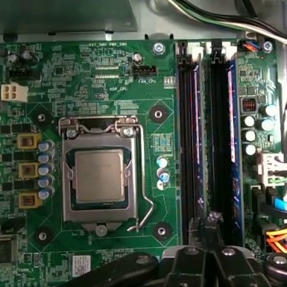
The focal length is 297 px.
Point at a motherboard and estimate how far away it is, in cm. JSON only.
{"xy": [96, 82], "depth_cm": 19.2}
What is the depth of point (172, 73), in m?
0.195
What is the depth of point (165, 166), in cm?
19.0
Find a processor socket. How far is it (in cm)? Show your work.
Position in the image: (98, 177)
Opposite edges: (98, 150), (98, 202)
Apparent size = 202 - 150 = 52 px
Actual size ~ 3.2 cm
Distance = focal length * actual size / apparent size = 297 * 3.2 / 52 = 18.3 cm
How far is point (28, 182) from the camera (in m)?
0.186
